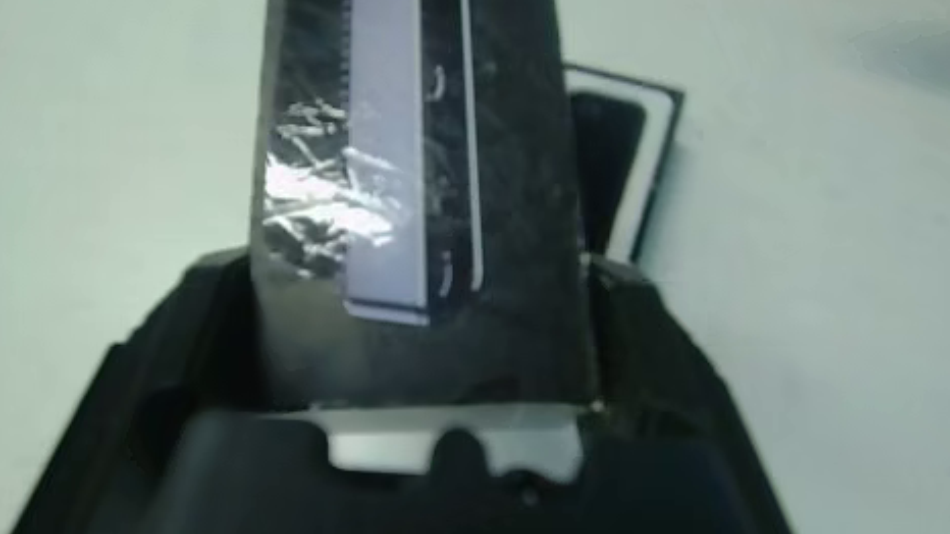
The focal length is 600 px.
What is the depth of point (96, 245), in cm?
25.2
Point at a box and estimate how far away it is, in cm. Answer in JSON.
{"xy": [416, 243], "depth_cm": 9.9}
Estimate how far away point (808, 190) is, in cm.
23.5
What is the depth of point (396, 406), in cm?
9.3
